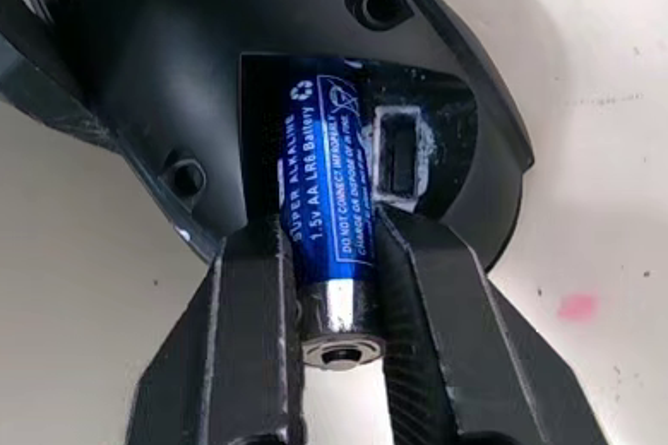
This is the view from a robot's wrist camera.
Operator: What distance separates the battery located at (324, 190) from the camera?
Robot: 9.8 cm.
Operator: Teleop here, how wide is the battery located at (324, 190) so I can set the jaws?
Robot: 1.3 cm.
